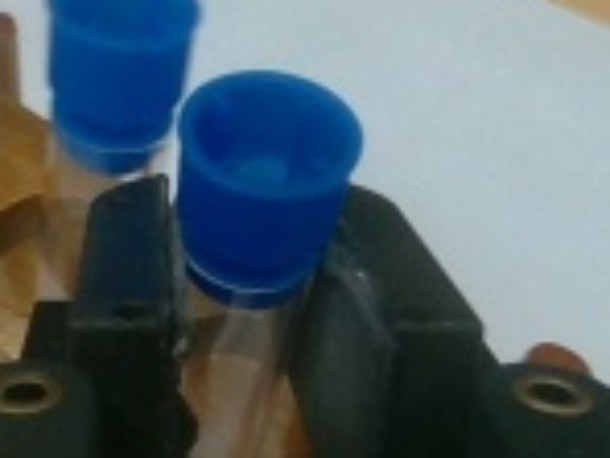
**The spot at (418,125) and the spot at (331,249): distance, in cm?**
about 20.1 centimetres

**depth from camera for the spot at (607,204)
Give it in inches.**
about 10.6 inches

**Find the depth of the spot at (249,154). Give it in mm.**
about 79 millimetres

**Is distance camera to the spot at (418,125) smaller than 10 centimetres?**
no

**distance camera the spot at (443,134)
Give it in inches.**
about 10.9 inches

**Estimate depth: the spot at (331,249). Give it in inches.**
about 3.3 inches

